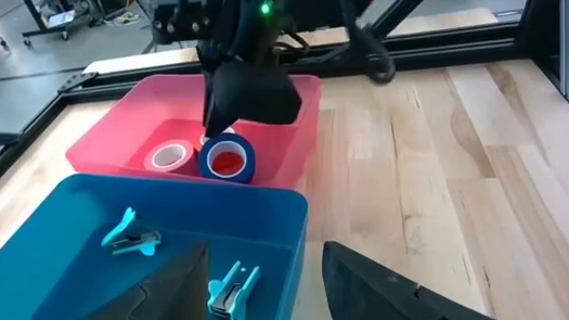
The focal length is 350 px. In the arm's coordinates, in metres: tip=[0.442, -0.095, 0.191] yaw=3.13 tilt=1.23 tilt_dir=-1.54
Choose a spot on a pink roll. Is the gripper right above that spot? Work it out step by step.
Pink roll: pixel (162, 160)
Where the gripper would land: below the picture
Error right in the picture ~ -0.123 m
Error up in the picture ~ 0.299 m
Picture right, in the arm's axes = (cos(yaw), sin(yaw)) = (cos(3.13), sin(3.13)) = (-1.000, 0.012)
Picture up, in the arm's axes = (-sin(yaw), cos(yaw)) = (-0.012, -1.000)
Move = error right * picture right + error up * picture up = -0.123 * (-1.000, 0.012) + 0.299 * (-0.012, -1.000) = (0.119, -0.300) m
Target = tip + move = (0.442, -0.095) + (0.119, -0.300) = (0.561, -0.395) m
Distance to move = sqrt(0.119**2 + (-0.300)**2) = 0.323 m
Lined up (within 0.02 m)? 0.323 >= 0.02, so no
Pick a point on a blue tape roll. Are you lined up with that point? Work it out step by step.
Blue tape roll: pixel (229, 142)
Where the gripper would land: below the picture
Error right in the picture ~ -0.031 m
Error up in the picture ~ 0.249 m
Picture right, in the arm's axes = (cos(yaw), sin(yaw)) = (cos(3.13), sin(3.13)) = (-1.000, 0.012)
Picture up, in the arm's axes = (-sin(yaw), cos(yaw)) = (-0.012, -1.000)
Move = error right * picture right + error up * picture up = -0.031 * (-1.000, 0.012) + 0.249 * (-0.012, -1.000) = (0.028, -0.249) m
Target = tip + move = (0.442, -0.095) + (0.028, -0.249) = (0.470, -0.344) m
Distance to move = sqrt(0.028**2 + (-0.249)**2) = 0.251 m
Lined up (within 0.02 m)? 0.251 >= 0.02, so no
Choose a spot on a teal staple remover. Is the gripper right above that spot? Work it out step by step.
Teal staple remover: pixel (229, 290)
Where the gripper would land: below the picture
Error right in the picture ~ -0.037 m
Error up in the picture ~ 0.100 m
Picture right, in the arm's axes = (cos(yaw), sin(yaw)) = (cos(3.13), sin(3.13)) = (-1.000, 0.012)
Picture up, in the arm's axes = (-sin(yaw), cos(yaw)) = (-0.012, -1.000)
Move = error right * picture right + error up * picture up = -0.037 * (-1.000, 0.012) + 0.100 * (-0.012, -1.000) = (0.036, -0.100) m
Target = tip + move = (0.442, -0.095) + (0.036, -0.100) = (0.478, -0.195) m
Distance to move = sqrt(0.036**2 + (-0.100)**2) = 0.106 m
Lined up (within 0.02 m)? 0.106 >= 0.02, so no
